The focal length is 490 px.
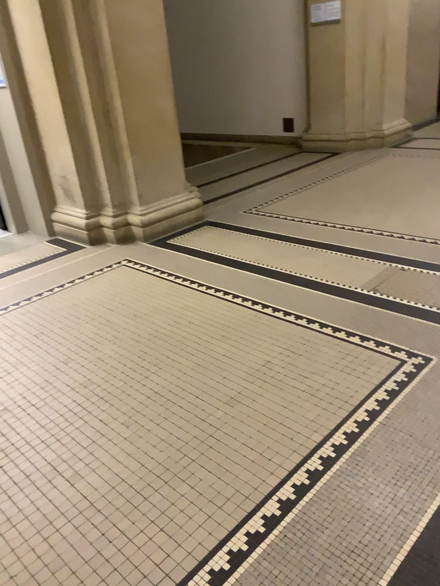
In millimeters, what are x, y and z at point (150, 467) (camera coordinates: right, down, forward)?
(-252, 638, 1799)

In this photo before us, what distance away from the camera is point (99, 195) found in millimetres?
4143

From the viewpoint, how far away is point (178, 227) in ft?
14.1

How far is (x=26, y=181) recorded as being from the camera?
450 centimetres

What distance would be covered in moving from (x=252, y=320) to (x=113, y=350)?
76 centimetres

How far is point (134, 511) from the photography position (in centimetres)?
163

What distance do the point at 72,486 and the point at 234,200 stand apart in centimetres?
354

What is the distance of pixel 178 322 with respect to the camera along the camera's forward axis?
2.79m

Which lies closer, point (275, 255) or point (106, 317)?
point (106, 317)

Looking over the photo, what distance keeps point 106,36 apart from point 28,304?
2.04 meters

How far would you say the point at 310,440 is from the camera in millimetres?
1855

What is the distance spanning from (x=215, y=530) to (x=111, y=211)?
3140 millimetres

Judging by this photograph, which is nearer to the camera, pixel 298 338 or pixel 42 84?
pixel 298 338

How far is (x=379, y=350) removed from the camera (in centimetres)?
234

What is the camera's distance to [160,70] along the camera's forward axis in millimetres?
3910

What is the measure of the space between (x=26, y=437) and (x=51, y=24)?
122 inches

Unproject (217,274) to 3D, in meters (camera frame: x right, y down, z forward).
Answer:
(-0.01, -0.13, 3.35)

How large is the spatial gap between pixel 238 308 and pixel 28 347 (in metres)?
1.19

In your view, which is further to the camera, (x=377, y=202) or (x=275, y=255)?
(x=377, y=202)

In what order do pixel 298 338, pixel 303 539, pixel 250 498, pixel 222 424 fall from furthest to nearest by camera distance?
pixel 298 338 > pixel 222 424 > pixel 250 498 > pixel 303 539

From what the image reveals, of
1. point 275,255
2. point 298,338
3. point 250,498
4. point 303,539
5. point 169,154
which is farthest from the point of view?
point 169,154

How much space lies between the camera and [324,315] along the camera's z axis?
2.69 meters

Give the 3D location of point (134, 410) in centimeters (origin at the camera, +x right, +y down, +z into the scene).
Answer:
(-37, 50, 212)
